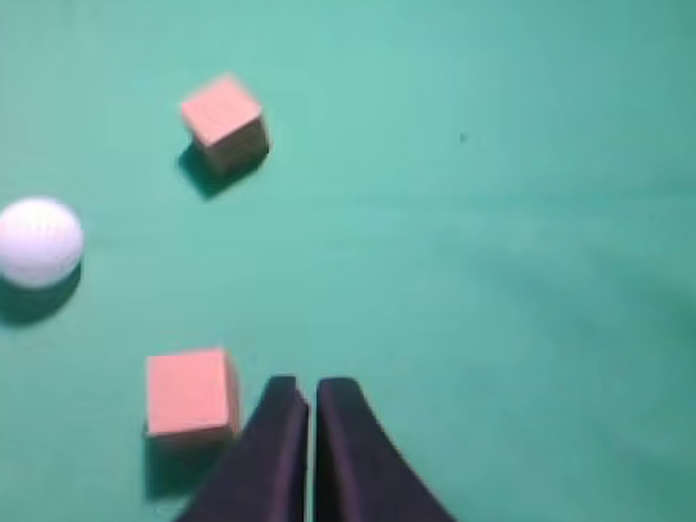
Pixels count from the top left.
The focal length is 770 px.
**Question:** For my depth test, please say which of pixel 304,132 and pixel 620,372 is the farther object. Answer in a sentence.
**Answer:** I think pixel 304,132.

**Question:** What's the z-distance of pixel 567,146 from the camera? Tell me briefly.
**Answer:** Maybe 37.8 centimetres.

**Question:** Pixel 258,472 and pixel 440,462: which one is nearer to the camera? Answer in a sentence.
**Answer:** The nearer one is pixel 258,472.

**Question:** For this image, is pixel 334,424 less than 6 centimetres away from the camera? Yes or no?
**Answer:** no

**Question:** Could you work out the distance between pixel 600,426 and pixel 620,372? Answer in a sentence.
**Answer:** The distance is about 2.5 centimetres.

